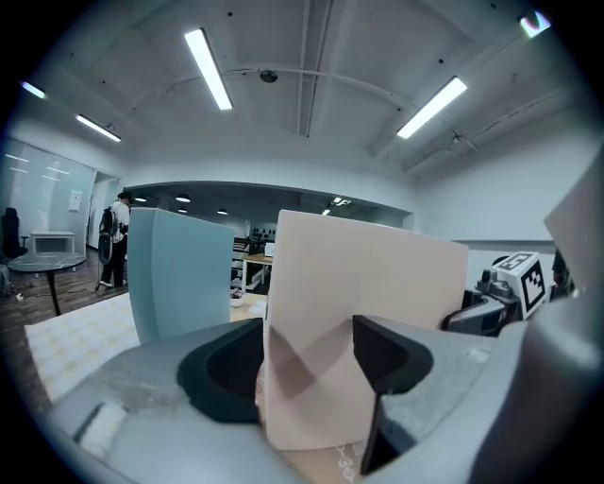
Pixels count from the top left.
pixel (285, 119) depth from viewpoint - 2.34 metres
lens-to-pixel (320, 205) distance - 5.91 metres
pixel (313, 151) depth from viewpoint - 2.62 metres
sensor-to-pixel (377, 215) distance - 4.58 metres
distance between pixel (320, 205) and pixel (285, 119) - 3.81 metres
